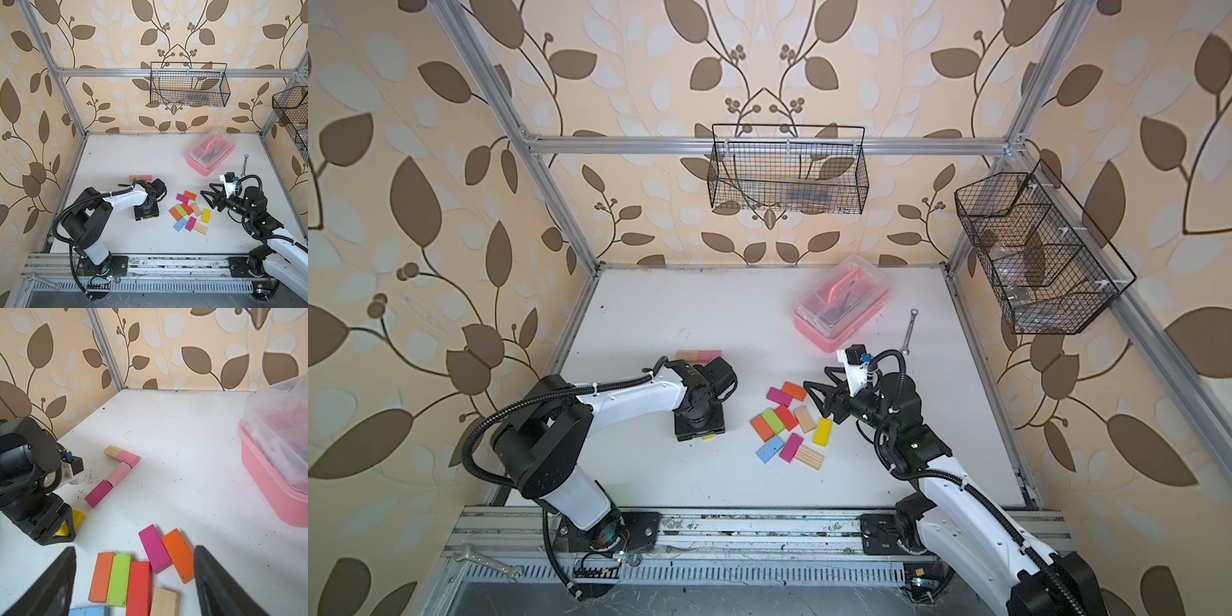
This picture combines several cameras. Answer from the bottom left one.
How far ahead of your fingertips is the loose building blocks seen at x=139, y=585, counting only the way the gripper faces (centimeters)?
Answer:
7.6 centimeters
